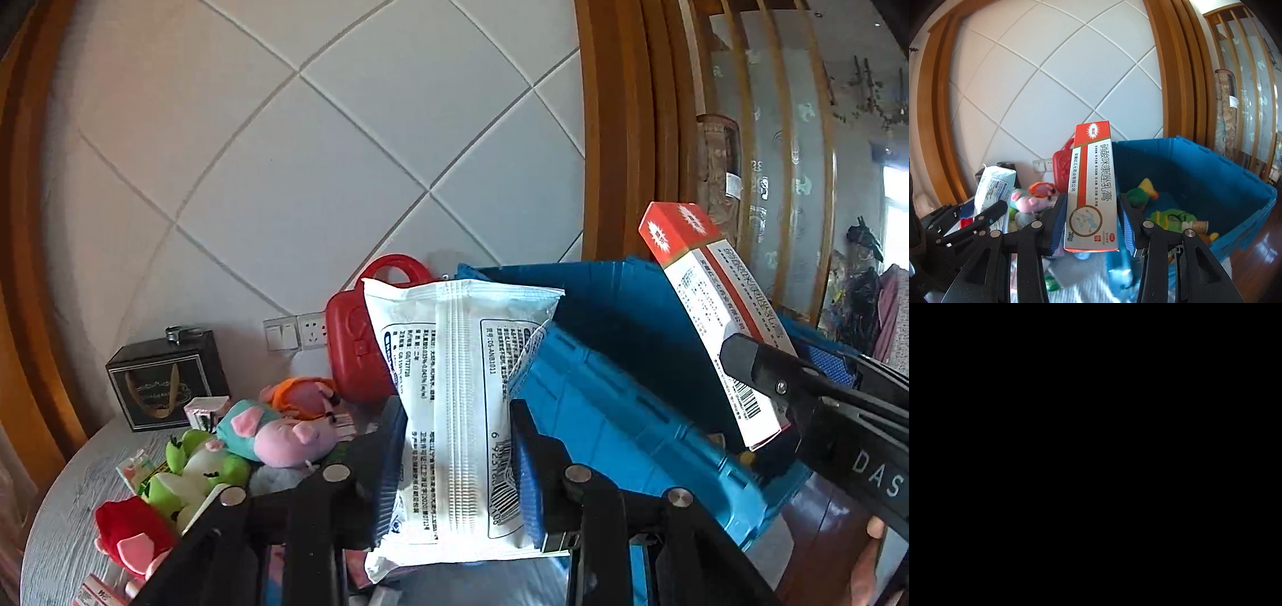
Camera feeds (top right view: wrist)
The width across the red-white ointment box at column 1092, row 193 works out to 0.041 m.
